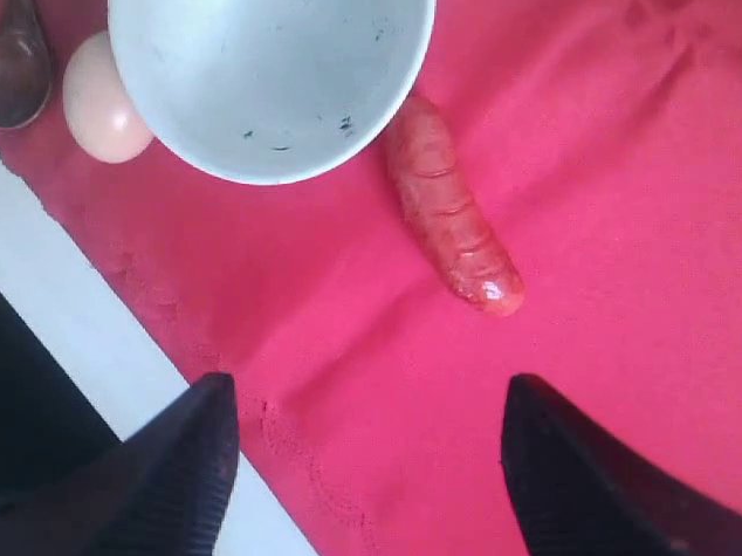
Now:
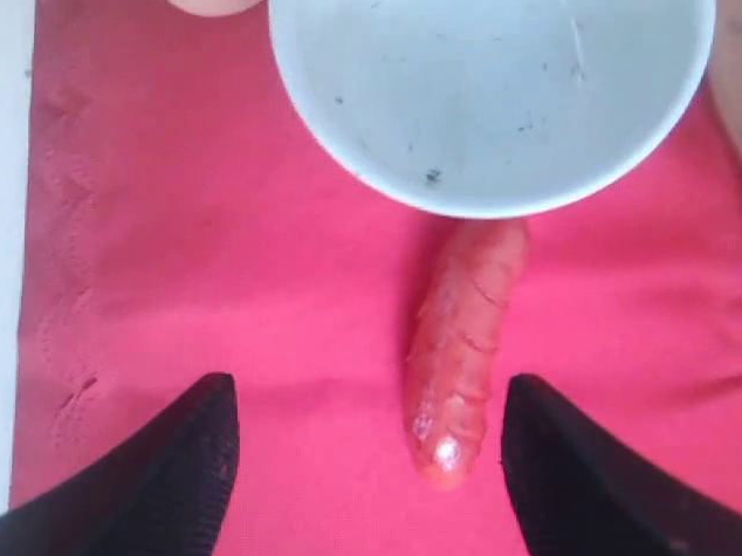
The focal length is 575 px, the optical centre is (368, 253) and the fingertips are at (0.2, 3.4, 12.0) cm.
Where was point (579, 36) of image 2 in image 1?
out of view
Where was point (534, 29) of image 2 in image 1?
out of view
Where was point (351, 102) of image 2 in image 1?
[258, 128]
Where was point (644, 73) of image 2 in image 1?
out of view
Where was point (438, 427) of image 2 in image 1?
[469, 281]
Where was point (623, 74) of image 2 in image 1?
out of view
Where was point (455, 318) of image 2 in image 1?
[423, 206]
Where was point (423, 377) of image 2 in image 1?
[435, 258]
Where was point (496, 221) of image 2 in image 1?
[402, 117]
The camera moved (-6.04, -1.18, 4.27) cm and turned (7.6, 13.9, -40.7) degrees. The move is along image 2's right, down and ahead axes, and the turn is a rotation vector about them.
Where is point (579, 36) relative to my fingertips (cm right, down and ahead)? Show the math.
Match in image 1: out of view, so can't triangulate
Depth by eye ≈ 20.7 cm
Right of the camera = (x − centre x) × depth / focal length = (579 − 368) × 20.7 / 575 = 7.6 cm
Down from the camera = (y − centre y) × depth / focal length = (36 − 253) × 20.7 / 575 = -7.8 cm
Offset = (right, down, depth) − fingertips = (7.6, -7.8, 20.7) − (0.2, 3.4, 12.0) = (7.4, -11.2, 8.7) cm
Is that point where the fingertips would close? no
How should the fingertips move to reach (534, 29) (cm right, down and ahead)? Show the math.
Match in image 1: out of view, so can't triangulate
Depth by eye ≈ 21.4 cm
Right of the camera ≈ 6.1 cm
Down from the camera ≈ -8.2 cm
Offset = (right, down, depth) − fingertips = (6.1, -8.2, 21.4) − (0.2, 3.4, 12.0) = (5.9, -11.6, 9.4) cm
Is that point where the fingertips would close? no
